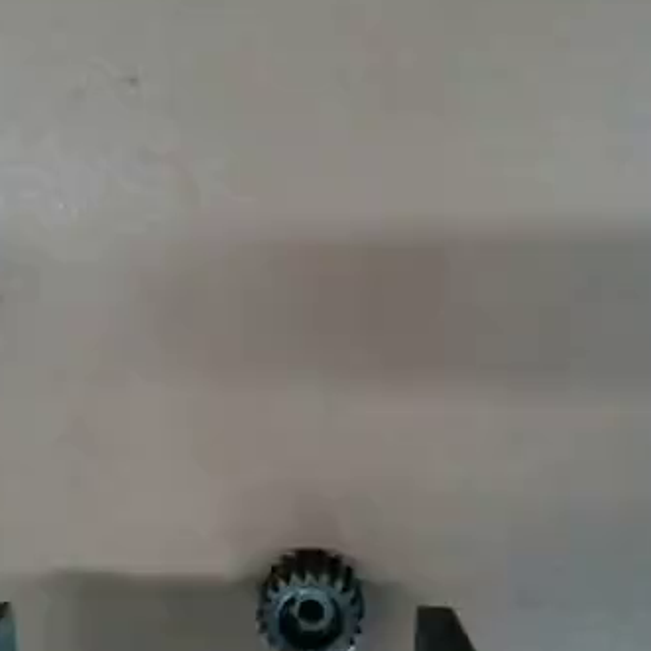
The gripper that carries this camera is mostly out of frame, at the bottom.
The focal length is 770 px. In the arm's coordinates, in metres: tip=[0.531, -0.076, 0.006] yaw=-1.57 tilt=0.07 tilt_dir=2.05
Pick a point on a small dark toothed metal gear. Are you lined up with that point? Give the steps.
Small dark toothed metal gear: pixel (309, 612)
Going straight down, the gripper lands at: (224, 604)
Error right in the picture ≈ 0.018 m
Error up in the picture ≈ 0.002 m
Picture right, in the arm's axes = (cos(yaw), sin(yaw)) = (cos(-1.57), sin(-1.57)) = (0.001, -1.000)
Picture up, in the arm's axes = (-sin(yaw), cos(yaw)) = (1.000, 0.001)
Move = error right × picture right + error up × picture up = 0.018 × (0.001, -1.000) + 0.002 × (1.000, 0.001) = (0.002, -0.018) m
Target = tip + move = (0.531, -0.076) + (0.002, -0.018) = (0.533, -0.094) m
Length of the move = √(0.002² + (-0.018)²) = 0.018 m
Lined up (within 0.02 m)? 0.018 < 0.02, so yes
